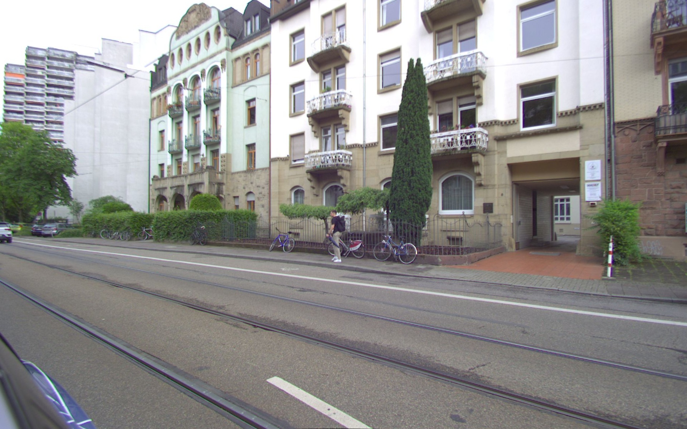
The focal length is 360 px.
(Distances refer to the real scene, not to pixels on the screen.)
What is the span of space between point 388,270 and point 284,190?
1553 cm

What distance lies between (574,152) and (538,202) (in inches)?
326

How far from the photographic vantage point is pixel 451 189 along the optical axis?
1800 centimetres

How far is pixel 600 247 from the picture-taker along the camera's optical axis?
539 inches

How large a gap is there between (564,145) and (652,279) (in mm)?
7255

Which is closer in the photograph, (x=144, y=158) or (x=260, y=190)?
(x=260, y=190)

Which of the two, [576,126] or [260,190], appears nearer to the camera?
[576,126]

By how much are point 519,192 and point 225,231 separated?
1710 centimetres

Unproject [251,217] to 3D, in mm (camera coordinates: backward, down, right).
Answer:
(-24482, 253, -5990)

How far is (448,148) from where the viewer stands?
1641cm

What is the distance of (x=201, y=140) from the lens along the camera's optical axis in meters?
31.2

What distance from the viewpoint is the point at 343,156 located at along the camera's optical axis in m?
20.7

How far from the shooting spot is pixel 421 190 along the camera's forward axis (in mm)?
12823

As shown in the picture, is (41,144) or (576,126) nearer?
(576,126)

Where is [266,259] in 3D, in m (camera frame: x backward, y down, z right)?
(-13.90, 1.74, -2.80)

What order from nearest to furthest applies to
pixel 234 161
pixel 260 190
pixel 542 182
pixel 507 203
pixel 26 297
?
pixel 26 297 → pixel 507 203 → pixel 542 182 → pixel 260 190 → pixel 234 161

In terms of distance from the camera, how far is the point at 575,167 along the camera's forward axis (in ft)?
49.3

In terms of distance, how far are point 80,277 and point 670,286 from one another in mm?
14539

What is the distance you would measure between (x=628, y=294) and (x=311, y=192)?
1767 cm

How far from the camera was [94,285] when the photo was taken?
8.33 metres

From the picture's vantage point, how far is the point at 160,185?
107 feet

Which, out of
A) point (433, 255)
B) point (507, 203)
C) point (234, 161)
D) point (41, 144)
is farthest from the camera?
point (41, 144)

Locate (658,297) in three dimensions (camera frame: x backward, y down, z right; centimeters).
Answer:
(-727, 167, 652)
